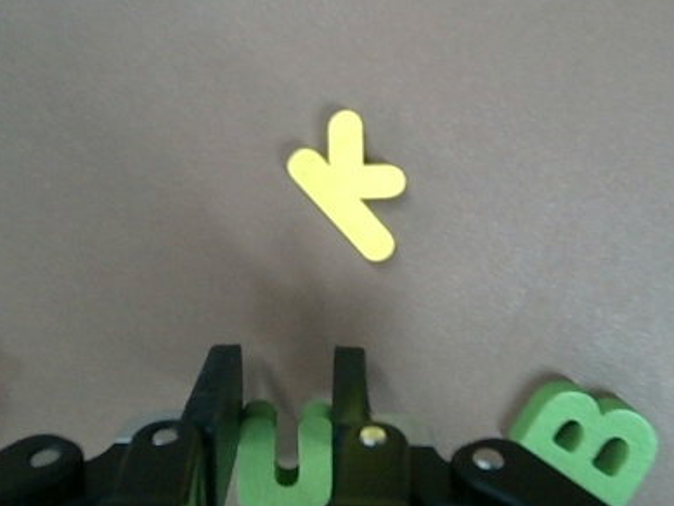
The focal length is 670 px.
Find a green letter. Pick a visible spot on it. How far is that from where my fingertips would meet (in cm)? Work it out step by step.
Where the fingertips would meet: pixel (285, 410), depth ≈ 16.4 cm
Green letter: pixel (596, 442), depth ≈ 16.4 cm
Forward = object depth - fingertip depth = 16.4 - 16.4 = 0.0 cm
Right of the fingertips ≈ 7.7 cm
Down from the fingertips ≈ 0.8 cm
Distance = √(forward² + right² + down²) = √(0.0² + 7.7² + 0.8²) = 7.7 cm
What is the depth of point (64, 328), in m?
0.172
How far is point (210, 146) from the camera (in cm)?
17.0
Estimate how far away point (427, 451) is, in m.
0.122
